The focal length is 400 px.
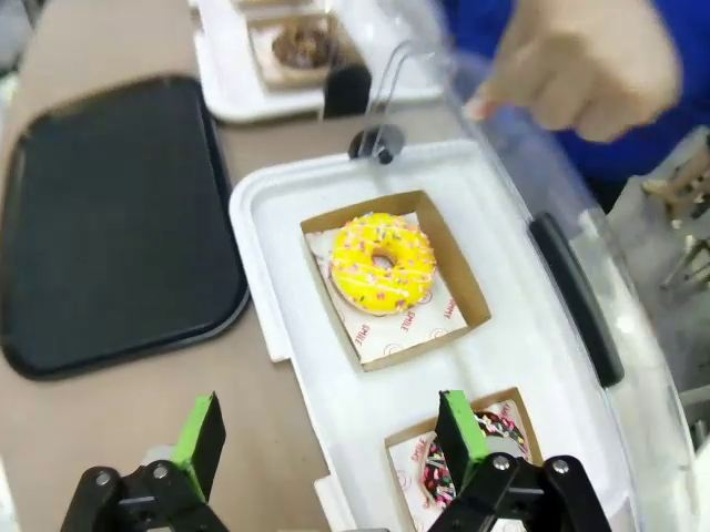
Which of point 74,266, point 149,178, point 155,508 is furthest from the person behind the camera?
point 149,178

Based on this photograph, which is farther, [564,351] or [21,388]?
[564,351]

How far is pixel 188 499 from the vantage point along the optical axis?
0.080 m

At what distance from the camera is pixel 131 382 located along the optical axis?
295 mm

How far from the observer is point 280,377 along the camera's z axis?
0.324 metres

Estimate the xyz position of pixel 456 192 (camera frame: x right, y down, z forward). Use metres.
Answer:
(0.112, -0.091, 0.430)

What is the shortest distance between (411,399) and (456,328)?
7.5 centimetres

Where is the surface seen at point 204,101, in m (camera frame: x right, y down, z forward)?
(-0.177, -0.204, 0.419)

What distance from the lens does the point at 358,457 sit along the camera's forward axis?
0.302 metres

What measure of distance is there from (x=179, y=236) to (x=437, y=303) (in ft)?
0.818

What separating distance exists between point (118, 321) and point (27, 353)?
0.107 m

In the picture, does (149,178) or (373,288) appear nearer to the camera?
(373,288)

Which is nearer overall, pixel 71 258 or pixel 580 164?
pixel 71 258

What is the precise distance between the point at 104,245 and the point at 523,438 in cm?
42.3

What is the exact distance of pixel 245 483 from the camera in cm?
28.4

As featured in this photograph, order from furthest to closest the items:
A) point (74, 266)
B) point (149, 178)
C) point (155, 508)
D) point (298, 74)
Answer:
1. point (298, 74)
2. point (149, 178)
3. point (74, 266)
4. point (155, 508)

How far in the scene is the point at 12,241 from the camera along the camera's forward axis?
31.6 cm

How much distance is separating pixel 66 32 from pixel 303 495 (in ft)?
2.462

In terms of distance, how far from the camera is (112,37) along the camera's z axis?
0.456 m

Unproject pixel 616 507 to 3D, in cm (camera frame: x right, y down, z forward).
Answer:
(27.0, 24.1, 30.1)

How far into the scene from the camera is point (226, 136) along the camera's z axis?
41.0 centimetres

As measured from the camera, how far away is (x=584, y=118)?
156mm

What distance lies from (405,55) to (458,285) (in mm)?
205
